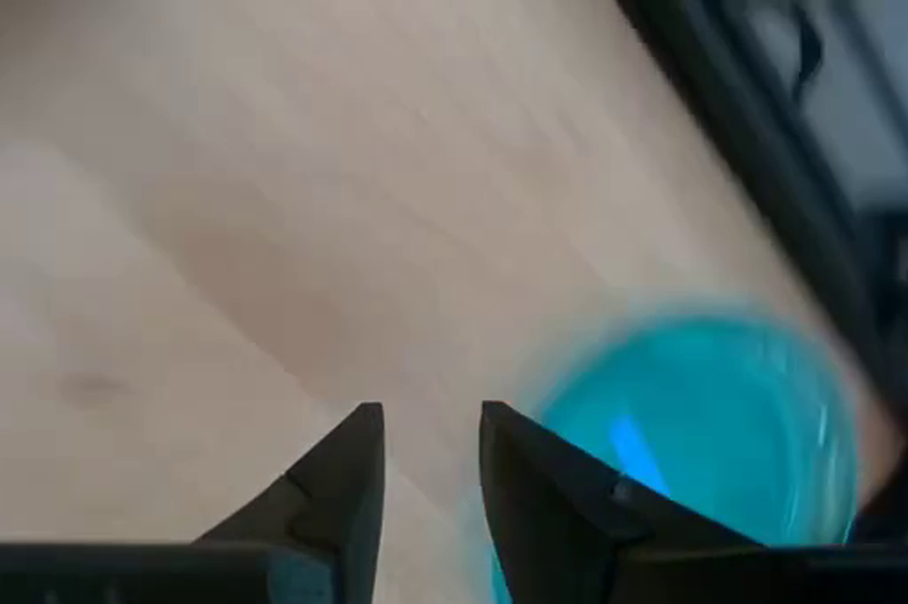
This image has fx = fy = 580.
How much do the fingers need to go left or right to get in line with the translucent cyan plate seen at [701, 402] (millimetres)?
Right: 117 mm.
How far ahead of the fingertips is the translucent cyan plate seen at [701, 402], measured along the gripper's pointing direction (millimetres)?
Around 105 mm.
